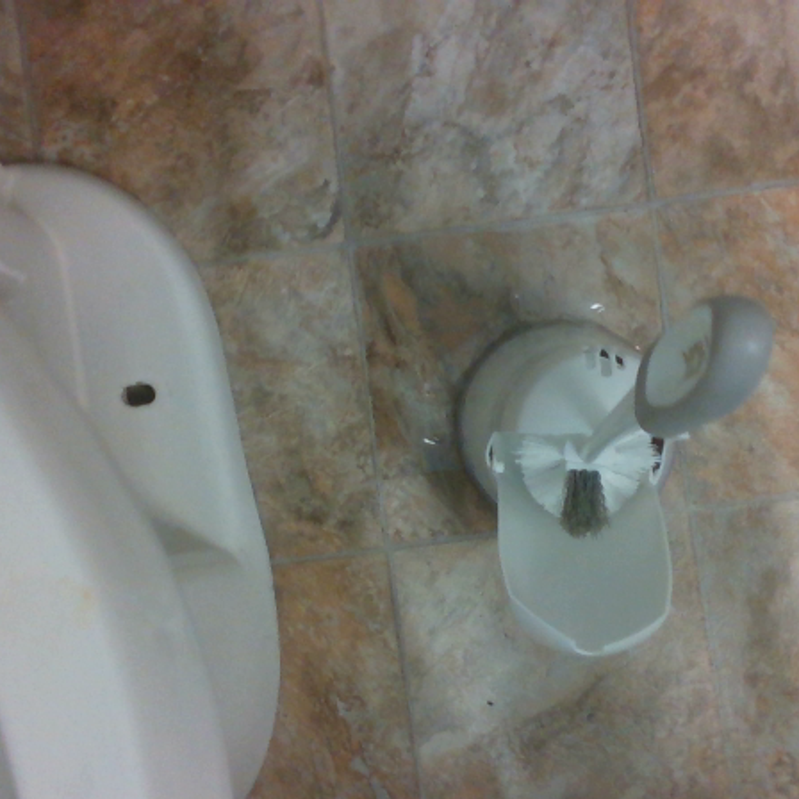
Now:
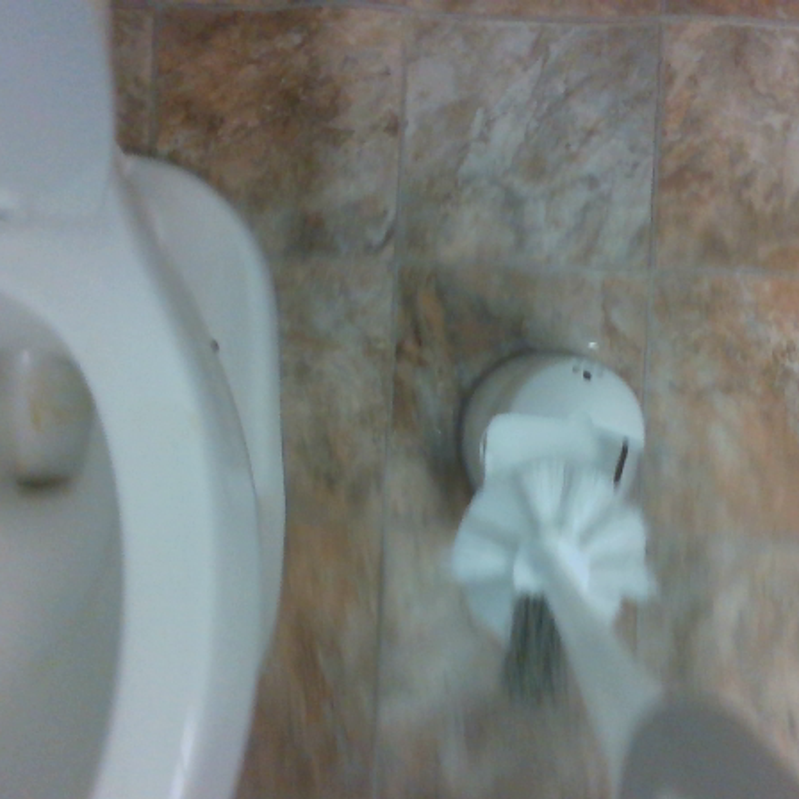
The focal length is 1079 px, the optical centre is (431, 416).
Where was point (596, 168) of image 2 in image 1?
[566, 85]
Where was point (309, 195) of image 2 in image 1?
[231, 179]
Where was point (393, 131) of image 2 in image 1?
[318, 81]
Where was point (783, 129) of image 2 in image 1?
[779, 2]
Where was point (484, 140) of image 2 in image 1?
[428, 76]
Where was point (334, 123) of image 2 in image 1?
[246, 84]
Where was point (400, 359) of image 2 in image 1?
[373, 364]
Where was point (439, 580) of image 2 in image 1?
[463, 599]
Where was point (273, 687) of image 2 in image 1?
[294, 752]
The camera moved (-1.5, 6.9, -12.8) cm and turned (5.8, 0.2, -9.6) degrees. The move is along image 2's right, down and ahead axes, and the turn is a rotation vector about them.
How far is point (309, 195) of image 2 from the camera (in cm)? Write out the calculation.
In image 1: (231, 179)
Lens distortion: small
With the camera's turn undone = (231, 179) rotated by (-5.8, -0.2, 9.6) degrees = (263, 261)
Shift in y = 261 − 195 = 66 px
Pixels from centre = 261 − 416 = -155 px
Depth = (focal length × move down − pixels from centre × move ahead) ÷ shift = (1079 × 6.9 − (-155) × (-12.8)) ÷ 66 = (7445.1 − 1984) ÷ 66 = 5461.1 ÷ 66 = 82.7 cm
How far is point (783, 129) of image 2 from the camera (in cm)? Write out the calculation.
In image 1: (779, 2)
Lens distortion: small
With the camera's turn undone = (779, 2) rotated by (-5.8, -0.2, 9.6) degrees = (818, 184)
Shift in y = 184 − 129 = 55 px
Pixels from centre = 184 − 416 = -232 px
Depth = (focal length × move down − pixels from centre × move ahead) ÷ shift = (1079 × 6.9 − (-232) × (-12.8)) ÷ 55 = (7445.1 − 2969.6) ÷ 55 = 4475.5 ÷ 55 = 81.4 cm
